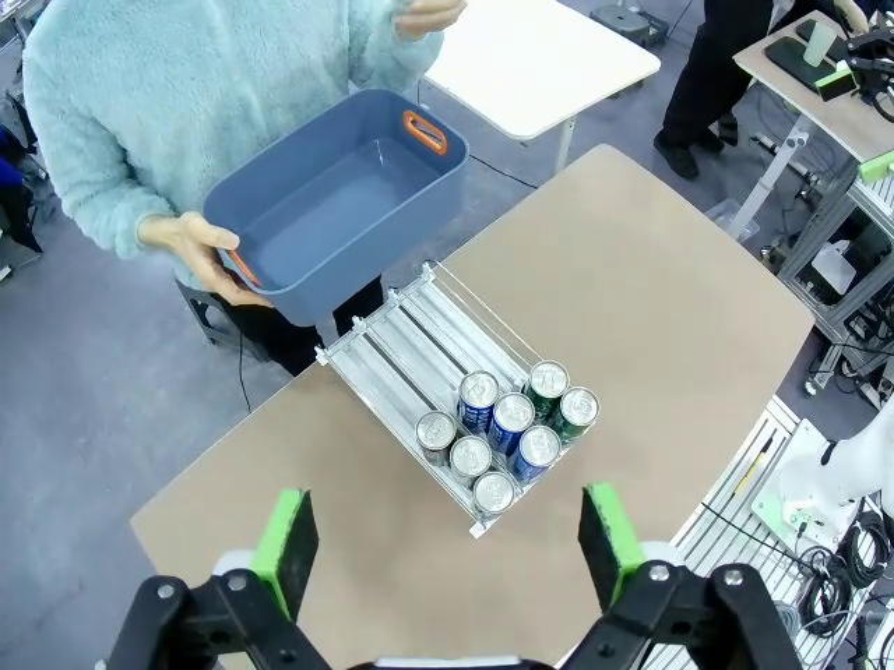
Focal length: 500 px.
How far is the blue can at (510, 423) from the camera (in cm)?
62.5
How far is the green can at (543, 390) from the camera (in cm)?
65.3
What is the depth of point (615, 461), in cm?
73.0
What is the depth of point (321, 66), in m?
0.618
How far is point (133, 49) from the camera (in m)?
0.421
